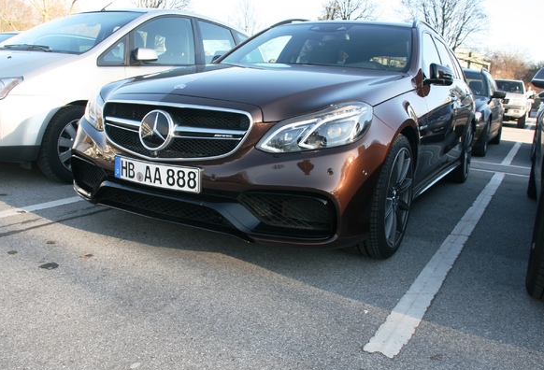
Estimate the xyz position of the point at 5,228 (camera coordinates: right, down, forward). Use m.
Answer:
(-1.71, 0.28, 3.37)

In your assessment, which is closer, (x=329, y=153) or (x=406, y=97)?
(x=329, y=153)

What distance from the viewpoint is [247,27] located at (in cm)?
4648

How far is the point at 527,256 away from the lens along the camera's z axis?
3.45 m

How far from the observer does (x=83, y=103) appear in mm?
4684

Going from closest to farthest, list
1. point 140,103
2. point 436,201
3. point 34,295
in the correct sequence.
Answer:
point 34,295 < point 140,103 < point 436,201

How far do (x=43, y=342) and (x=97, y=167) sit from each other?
134 centimetres

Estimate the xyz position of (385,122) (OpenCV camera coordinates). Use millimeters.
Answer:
(639, -350, 2973)

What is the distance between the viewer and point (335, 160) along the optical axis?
2.64 meters

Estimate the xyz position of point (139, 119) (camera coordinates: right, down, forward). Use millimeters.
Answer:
(-747, -372, 2960)

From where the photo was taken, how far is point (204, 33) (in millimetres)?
5940

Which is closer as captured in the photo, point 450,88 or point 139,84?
point 139,84

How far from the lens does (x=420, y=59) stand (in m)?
3.91

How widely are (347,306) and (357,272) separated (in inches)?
18.2

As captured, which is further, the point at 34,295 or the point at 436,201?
the point at 436,201

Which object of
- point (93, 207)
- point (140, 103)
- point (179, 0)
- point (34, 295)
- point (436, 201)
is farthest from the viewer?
point (179, 0)

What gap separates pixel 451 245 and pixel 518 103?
15277 mm

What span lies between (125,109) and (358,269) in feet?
5.36

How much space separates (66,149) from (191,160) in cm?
228

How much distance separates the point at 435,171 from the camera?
439cm

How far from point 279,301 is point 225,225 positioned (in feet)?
1.57

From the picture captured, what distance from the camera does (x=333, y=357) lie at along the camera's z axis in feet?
6.85

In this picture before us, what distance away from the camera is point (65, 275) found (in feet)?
8.87
